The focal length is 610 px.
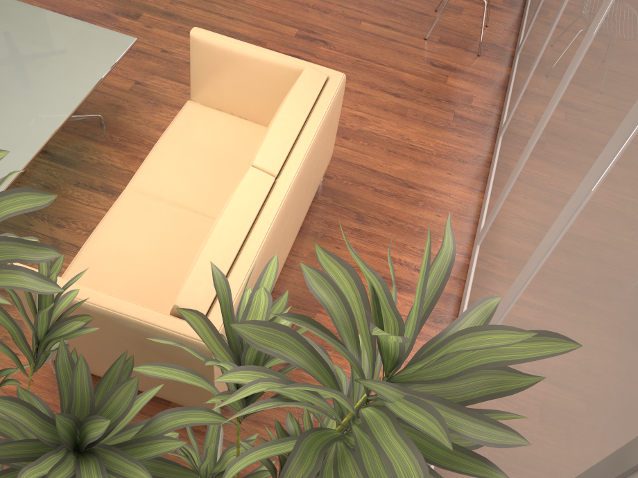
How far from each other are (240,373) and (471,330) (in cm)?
56

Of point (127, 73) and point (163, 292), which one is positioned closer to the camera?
point (163, 292)

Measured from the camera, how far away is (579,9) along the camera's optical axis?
3023mm

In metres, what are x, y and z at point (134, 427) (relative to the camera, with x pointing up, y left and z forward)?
(-0.51, 0.50, 1.63)

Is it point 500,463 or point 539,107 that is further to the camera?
point 539,107

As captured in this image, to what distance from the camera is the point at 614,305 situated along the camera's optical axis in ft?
4.46

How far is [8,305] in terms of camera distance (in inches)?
121

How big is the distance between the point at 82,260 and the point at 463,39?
3.67 m

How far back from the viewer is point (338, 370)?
1442 mm

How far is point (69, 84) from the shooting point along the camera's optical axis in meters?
3.33

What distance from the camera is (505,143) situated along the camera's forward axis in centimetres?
392

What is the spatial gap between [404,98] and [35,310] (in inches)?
133

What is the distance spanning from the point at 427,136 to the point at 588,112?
7.09 ft

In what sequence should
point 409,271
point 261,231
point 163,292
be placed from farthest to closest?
point 409,271
point 163,292
point 261,231

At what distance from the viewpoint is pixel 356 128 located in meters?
4.28

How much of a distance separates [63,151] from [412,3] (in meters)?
3.18

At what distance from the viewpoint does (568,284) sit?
173cm

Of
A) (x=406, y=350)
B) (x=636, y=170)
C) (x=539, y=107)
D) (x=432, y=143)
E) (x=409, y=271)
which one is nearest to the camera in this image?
(x=406, y=350)

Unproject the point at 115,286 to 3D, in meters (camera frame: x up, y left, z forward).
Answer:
(-0.21, 0.91, 2.74)

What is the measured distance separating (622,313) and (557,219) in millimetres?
800

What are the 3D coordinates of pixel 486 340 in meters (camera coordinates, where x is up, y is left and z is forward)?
(-0.16, -0.27, 0.98)

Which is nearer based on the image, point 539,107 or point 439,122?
point 539,107

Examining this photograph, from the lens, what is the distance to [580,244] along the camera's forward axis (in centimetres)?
175
